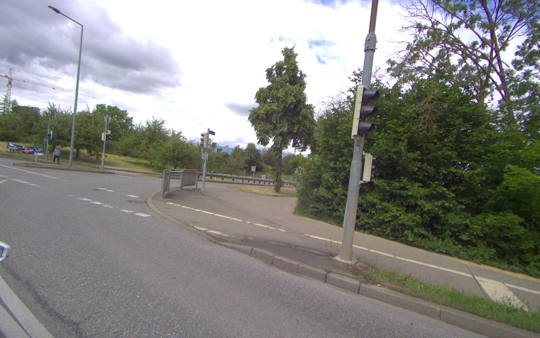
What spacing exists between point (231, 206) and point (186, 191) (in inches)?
170

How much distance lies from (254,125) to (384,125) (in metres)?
12.2

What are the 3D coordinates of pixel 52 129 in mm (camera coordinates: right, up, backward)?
(-25680, 5269, -32522)

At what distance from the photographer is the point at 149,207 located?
8984 millimetres

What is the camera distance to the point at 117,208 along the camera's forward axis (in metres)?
8.19

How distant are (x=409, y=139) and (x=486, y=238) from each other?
376cm

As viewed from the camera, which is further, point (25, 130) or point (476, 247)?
point (25, 130)

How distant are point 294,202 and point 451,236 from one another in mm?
9000

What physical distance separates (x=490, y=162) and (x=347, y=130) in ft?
14.9

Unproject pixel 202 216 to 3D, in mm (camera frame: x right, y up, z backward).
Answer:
(-2093, -1170, -8444)

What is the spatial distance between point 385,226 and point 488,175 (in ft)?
10.5

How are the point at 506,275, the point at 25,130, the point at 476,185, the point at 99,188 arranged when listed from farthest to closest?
1. the point at 25,130
2. the point at 99,188
3. the point at 476,185
4. the point at 506,275

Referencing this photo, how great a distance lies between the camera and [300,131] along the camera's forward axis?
20884 mm

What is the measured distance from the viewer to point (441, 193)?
845 cm

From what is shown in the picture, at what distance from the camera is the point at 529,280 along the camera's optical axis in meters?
6.52

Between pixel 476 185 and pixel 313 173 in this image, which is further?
pixel 313 173

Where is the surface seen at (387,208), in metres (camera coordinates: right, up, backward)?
(3.79, -1.00, -9.09)

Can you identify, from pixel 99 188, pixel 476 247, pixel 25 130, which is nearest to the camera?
pixel 476 247

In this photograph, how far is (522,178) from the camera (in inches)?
272

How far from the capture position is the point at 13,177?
12089mm

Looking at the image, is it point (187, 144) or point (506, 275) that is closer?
point (506, 275)

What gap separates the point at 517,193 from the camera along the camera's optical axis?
7.19 m

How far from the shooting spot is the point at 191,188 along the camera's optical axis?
17041mm
